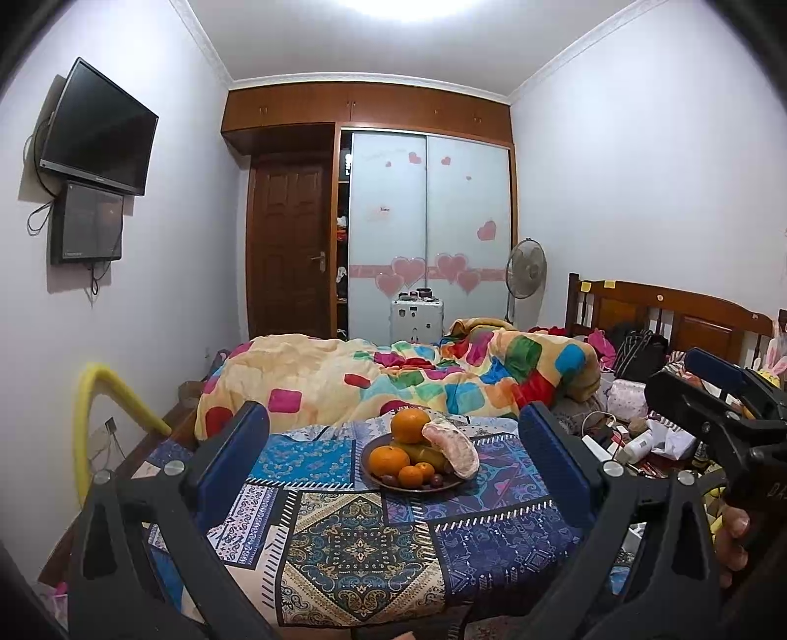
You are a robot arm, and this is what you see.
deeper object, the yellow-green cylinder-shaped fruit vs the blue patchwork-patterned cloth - the yellow-green cylinder-shaped fruit
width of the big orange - 0.055 m
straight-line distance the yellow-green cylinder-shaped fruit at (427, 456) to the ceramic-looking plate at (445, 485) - 0.061 m
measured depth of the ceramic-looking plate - 0.394 m
